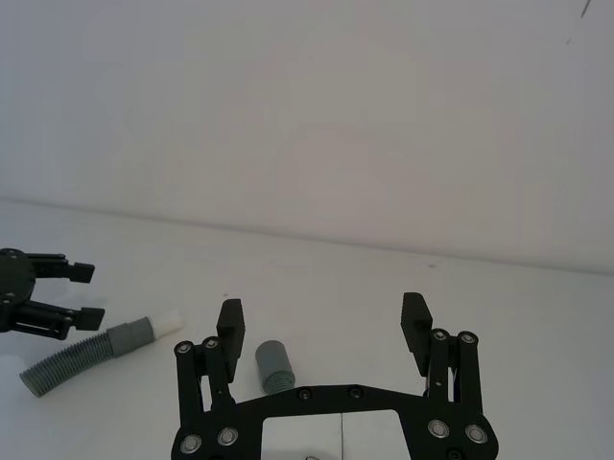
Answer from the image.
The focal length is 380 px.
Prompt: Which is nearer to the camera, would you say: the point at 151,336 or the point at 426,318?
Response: The point at 426,318.

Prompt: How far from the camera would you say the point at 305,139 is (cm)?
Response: About 50.7 centimeters.

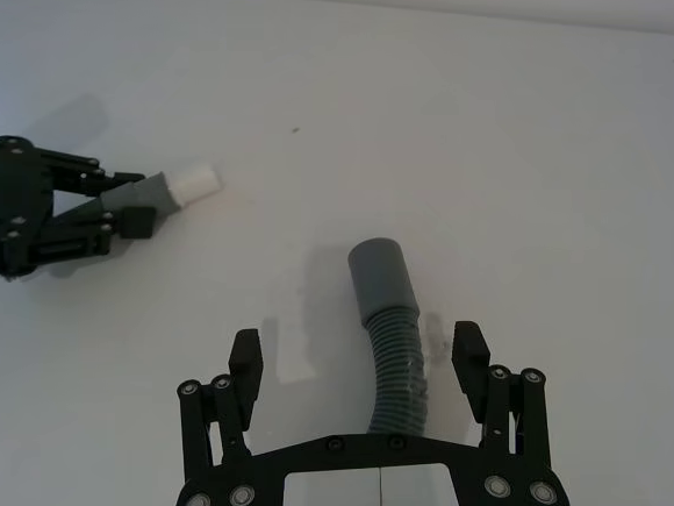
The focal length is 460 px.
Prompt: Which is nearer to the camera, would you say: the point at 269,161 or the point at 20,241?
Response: The point at 20,241.

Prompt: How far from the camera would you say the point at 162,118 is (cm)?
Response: About 34.2 centimeters.

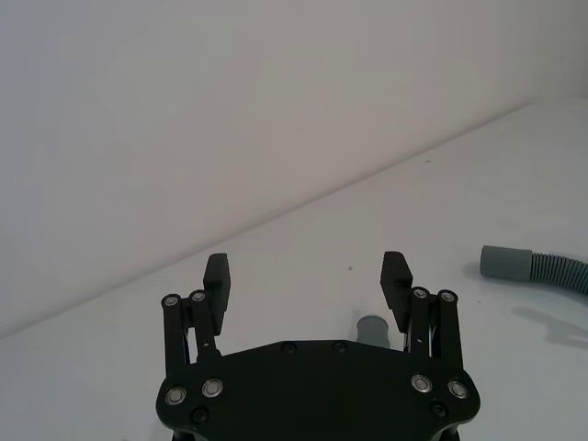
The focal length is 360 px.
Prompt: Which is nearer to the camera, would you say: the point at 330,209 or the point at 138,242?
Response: The point at 138,242.

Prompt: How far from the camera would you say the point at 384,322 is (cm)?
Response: About 29.3 centimeters.

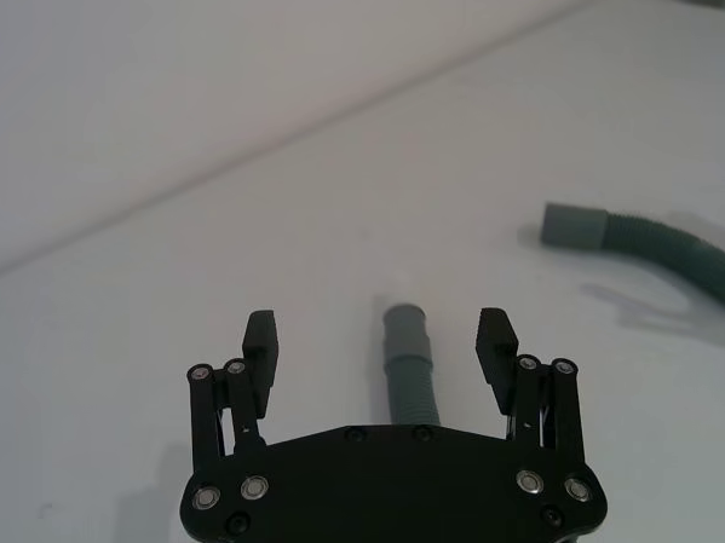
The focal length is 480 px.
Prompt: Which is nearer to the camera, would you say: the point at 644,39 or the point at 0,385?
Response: The point at 0,385.

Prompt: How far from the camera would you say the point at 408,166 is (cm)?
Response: About 42.6 centimeters.

